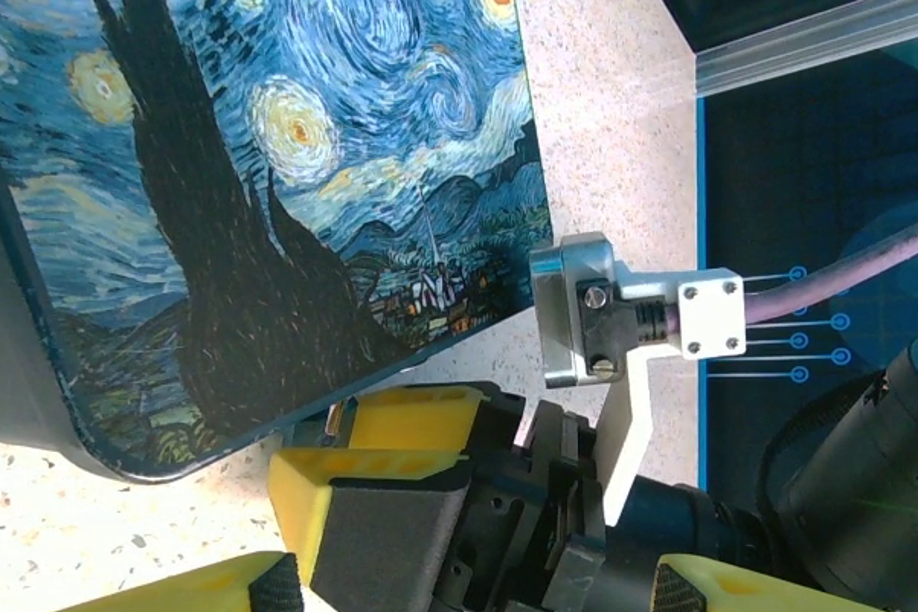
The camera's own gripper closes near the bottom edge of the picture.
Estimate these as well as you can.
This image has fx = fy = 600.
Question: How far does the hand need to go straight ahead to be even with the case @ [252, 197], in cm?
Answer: 5.5 centimeters

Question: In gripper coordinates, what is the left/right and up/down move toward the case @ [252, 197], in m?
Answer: 0.046 meters to the left; 0.048 meters up

